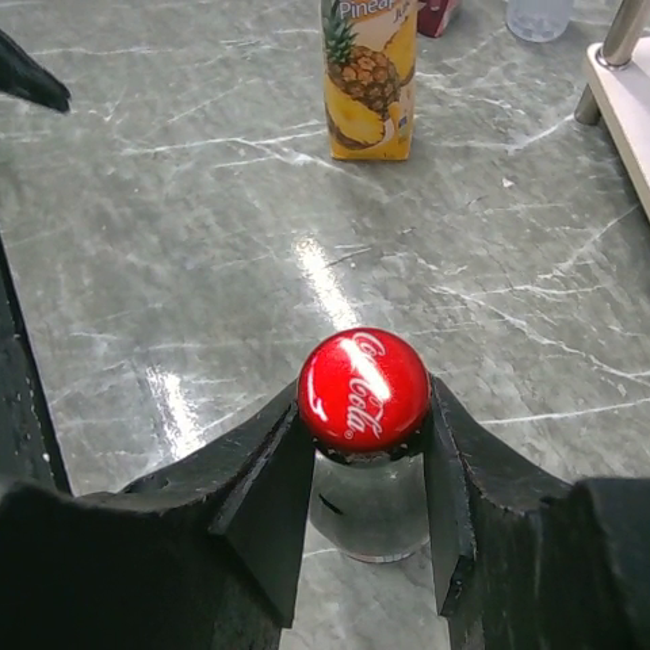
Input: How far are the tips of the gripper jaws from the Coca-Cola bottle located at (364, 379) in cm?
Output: 4.3 cm
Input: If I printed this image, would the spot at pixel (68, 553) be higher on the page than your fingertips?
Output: No
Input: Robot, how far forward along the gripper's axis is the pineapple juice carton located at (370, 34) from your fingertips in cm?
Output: 30.0 cm
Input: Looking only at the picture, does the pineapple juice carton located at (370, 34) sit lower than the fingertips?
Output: No
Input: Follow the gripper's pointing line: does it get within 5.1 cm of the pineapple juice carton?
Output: Yes
